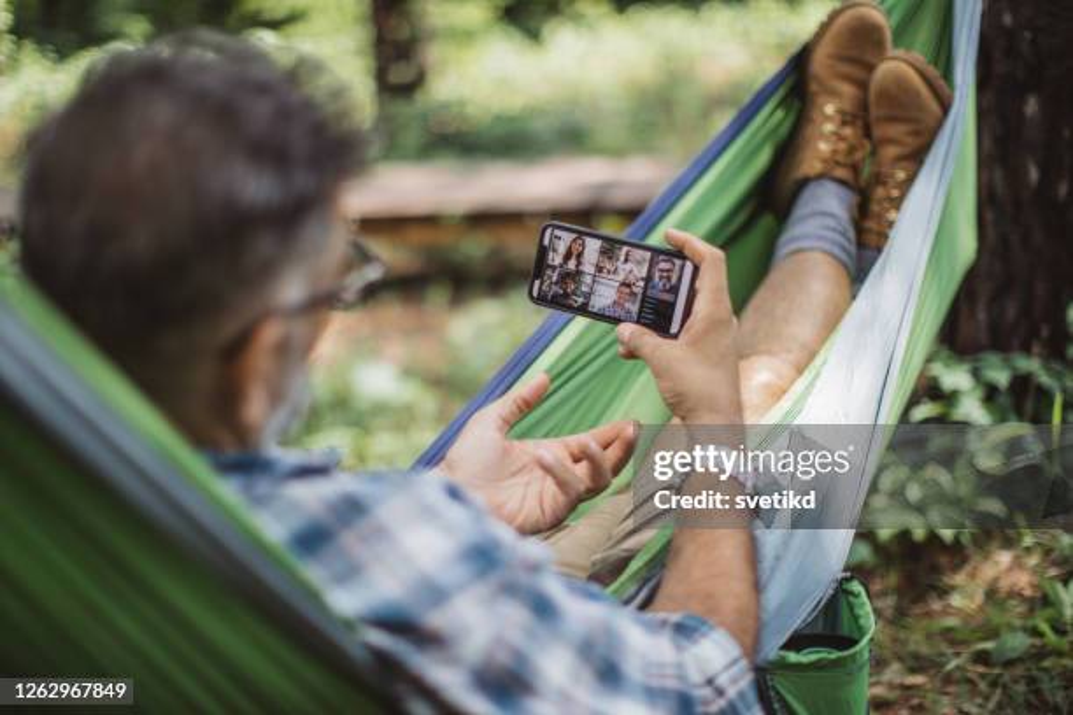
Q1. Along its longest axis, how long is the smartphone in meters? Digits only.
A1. 0.14

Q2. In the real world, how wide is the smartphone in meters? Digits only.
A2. 0.08

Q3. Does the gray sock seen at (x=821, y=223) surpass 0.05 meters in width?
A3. yes

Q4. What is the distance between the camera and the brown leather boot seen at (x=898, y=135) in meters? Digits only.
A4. 1.89

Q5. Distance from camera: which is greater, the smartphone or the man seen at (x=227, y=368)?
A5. smartphone

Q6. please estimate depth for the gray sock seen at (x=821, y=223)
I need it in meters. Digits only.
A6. 1.86

